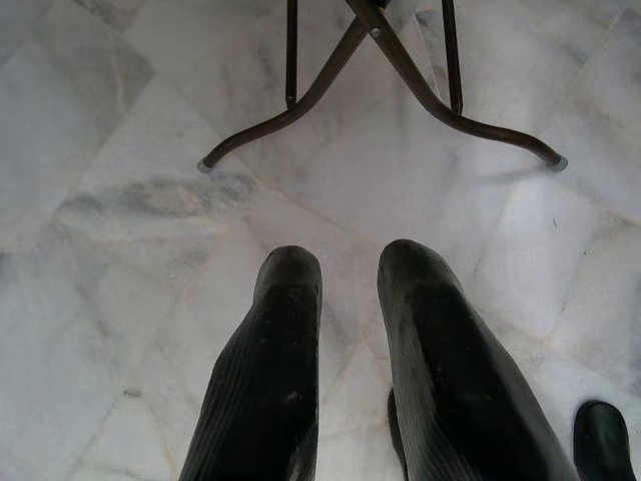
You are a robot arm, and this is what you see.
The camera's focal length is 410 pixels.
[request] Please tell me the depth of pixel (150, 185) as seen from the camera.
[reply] ~79 centimetres
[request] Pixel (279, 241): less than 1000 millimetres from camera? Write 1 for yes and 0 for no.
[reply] 1
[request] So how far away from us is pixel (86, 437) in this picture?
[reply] ~70 centimetres
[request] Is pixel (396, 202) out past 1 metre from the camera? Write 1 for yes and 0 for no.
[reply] 0
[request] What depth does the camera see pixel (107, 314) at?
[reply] ~74 centimetres
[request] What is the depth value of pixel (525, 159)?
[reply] ~71 centimetres
